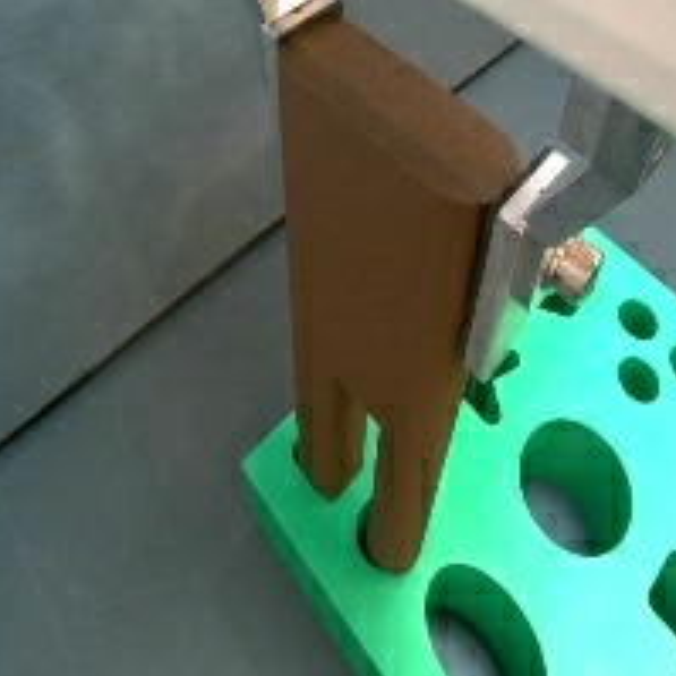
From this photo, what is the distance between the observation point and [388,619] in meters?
0.215

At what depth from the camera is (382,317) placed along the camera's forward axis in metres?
0.146

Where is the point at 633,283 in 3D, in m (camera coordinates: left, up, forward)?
(-0.169, 0.023, 0.297)

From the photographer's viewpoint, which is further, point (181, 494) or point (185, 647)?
point (181, 494)

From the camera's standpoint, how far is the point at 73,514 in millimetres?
288

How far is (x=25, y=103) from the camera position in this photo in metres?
0.301

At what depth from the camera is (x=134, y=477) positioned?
0.976 ft

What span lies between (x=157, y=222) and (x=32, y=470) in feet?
0.432

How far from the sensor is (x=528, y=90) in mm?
471

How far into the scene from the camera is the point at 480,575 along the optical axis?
22.7cm

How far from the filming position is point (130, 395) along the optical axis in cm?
32.3

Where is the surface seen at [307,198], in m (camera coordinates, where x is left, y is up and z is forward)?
(0.008, 0.029, 0.148)

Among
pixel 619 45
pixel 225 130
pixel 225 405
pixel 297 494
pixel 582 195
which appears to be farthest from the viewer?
pixel 225 130

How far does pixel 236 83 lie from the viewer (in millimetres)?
365

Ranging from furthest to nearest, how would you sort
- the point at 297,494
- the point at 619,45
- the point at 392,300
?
the point at 297,494 → the point at 392,300 → the point at 619,45

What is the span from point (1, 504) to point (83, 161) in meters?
0.152

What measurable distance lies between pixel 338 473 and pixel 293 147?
12.0 centimetres

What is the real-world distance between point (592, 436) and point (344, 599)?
0.449ft

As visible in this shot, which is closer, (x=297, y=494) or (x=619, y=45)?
(x=619, y=45)

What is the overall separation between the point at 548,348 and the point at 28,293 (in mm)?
290

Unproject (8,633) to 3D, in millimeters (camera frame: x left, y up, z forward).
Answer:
(160, -108, 260)

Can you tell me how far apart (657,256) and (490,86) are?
18.4 centimetres

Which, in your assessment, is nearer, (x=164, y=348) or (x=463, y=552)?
(x=463, y=552)
